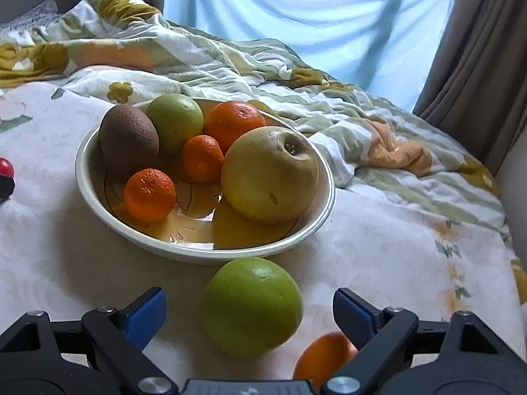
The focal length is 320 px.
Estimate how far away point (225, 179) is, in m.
0.22
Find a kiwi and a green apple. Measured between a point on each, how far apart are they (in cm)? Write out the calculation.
Kiwi: at (127, 137), depth ≈ 21.1 cm
Green apple: at (251, 302), depth ≈ 12.3 cm
Difference in the image plane ≈ 12.4 cm
Depth difference = 21.1 - 12.3 = 8.8 cm
Distance = √(difference in the image plane² + depth difference²) = √(12.4² + 8.8²) = 15.2 cm
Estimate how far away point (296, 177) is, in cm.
20.6
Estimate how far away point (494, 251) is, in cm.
26.9
